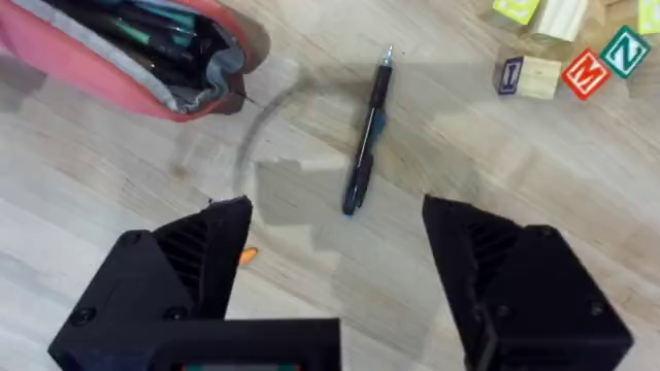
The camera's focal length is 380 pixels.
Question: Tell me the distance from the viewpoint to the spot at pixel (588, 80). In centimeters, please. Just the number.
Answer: 28.6

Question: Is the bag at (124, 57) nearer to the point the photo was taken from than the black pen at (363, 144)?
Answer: yes

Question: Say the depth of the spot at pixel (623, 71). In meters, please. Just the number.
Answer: 0.285

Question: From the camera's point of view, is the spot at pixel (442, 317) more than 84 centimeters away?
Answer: no

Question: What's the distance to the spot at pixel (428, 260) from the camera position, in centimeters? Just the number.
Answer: 34.6

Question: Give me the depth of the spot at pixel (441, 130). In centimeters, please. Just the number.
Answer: 32.1

